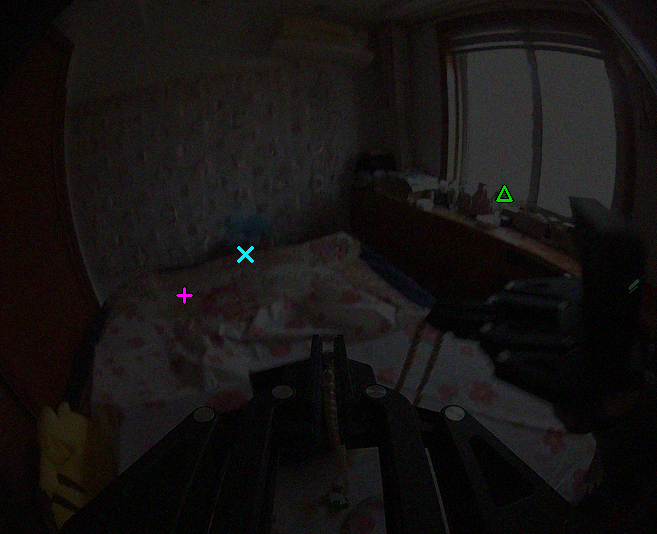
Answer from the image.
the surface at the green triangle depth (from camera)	1.34m
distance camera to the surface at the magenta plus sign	1.07m
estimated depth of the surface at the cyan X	1.39m
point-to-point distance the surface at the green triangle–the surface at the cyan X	1.72m
